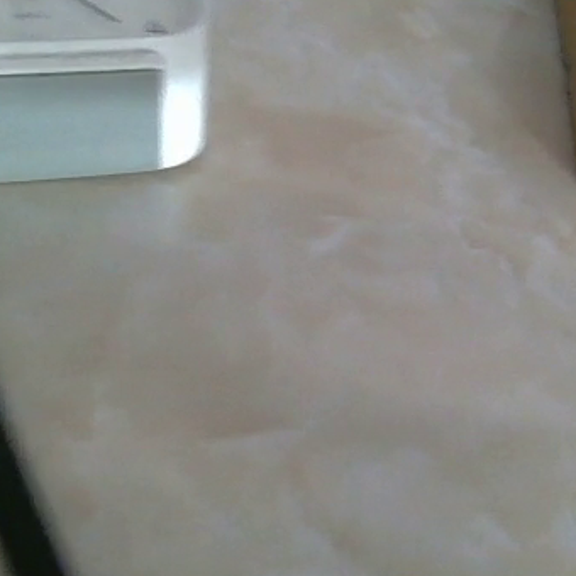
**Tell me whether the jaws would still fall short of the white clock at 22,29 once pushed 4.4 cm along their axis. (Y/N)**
Y.

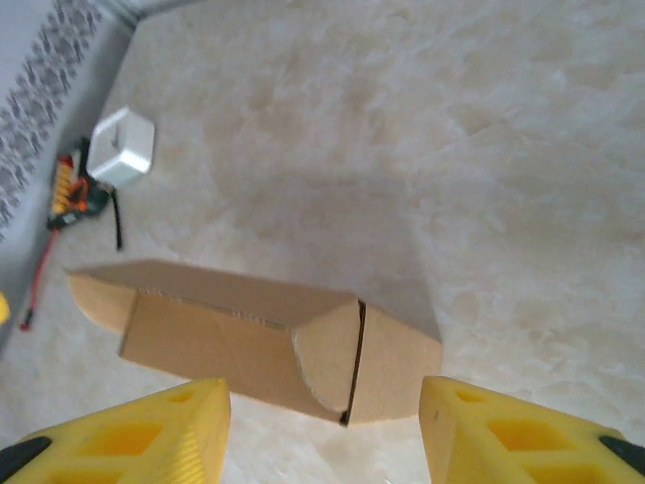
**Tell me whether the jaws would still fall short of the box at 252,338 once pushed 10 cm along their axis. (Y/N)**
N.

